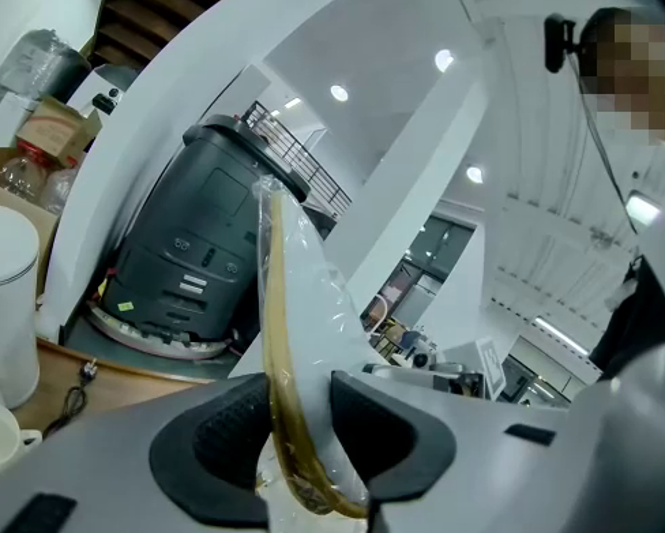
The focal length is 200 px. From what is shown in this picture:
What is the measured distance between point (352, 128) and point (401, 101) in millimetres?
1567

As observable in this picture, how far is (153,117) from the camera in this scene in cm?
39.0

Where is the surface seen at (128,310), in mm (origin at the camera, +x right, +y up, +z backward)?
(-784, -163, -556)

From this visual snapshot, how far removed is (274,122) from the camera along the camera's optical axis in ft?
15.270

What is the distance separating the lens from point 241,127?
0.577 meters

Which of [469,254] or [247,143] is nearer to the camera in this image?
[247,143]

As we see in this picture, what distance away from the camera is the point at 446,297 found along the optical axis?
204.91 inches

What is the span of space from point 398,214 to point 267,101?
5450mm

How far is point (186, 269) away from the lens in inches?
26.18

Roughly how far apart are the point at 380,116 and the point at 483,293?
15.483 ft

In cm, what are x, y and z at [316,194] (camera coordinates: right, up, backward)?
(-39.8, 198.1, -546.5)

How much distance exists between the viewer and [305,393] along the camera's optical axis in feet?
0.332

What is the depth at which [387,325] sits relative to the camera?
4908 millimetres

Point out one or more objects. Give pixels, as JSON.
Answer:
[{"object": "slippers", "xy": [293, 331]}]

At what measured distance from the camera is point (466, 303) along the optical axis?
4.840 metres

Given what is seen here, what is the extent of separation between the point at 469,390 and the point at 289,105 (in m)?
5.820

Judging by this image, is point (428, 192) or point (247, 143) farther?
point (428, 192)

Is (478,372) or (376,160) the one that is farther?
(376,160)
